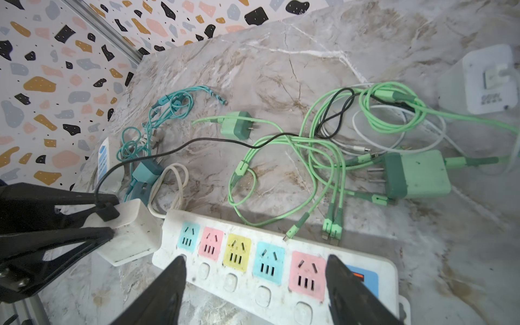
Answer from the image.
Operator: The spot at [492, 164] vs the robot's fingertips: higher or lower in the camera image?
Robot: higher
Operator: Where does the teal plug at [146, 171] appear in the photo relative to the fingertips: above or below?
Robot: above
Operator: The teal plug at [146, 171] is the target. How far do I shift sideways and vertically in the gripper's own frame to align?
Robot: left by 22.2 cm; down by 9.2 cm
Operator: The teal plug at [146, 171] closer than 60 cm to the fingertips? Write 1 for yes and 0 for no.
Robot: 1
